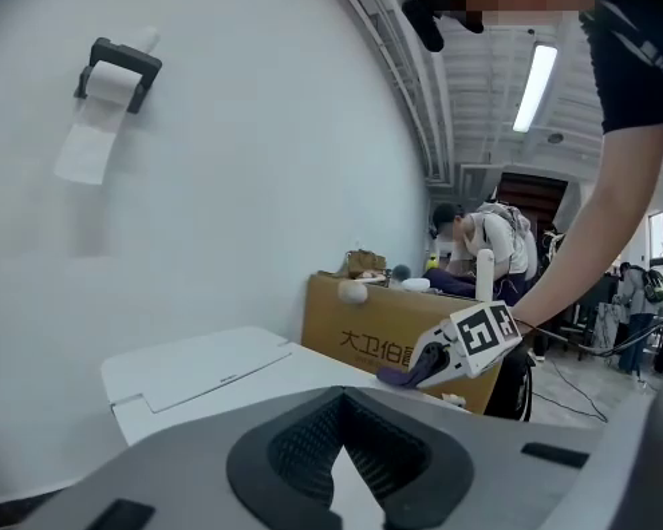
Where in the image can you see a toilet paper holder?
[119,70]

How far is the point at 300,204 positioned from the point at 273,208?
0.156m

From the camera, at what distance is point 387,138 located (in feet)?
5.674

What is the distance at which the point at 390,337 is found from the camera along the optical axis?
682 mm

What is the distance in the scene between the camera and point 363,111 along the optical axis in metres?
1.330

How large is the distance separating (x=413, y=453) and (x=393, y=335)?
26.92 inches

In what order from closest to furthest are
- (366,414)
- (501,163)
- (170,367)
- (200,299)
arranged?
(366,414)
(170,367)
(200,299)
(501,163)

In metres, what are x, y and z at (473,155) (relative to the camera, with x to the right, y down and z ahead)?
(2.673, -2.188, 3.193)

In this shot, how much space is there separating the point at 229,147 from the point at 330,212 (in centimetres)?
59.6

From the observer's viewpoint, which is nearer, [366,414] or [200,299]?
[366,414]

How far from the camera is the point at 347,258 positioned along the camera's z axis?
48.69 inches

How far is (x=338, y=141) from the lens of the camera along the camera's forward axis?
3.578 feet

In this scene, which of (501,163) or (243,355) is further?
(501,163)

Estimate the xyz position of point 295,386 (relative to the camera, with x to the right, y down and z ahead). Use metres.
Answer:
(-0.065, 0.209, 0.311)

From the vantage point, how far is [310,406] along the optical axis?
76 mm

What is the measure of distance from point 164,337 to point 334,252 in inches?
34.29

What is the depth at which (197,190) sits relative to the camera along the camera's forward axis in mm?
512

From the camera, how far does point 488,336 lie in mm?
215
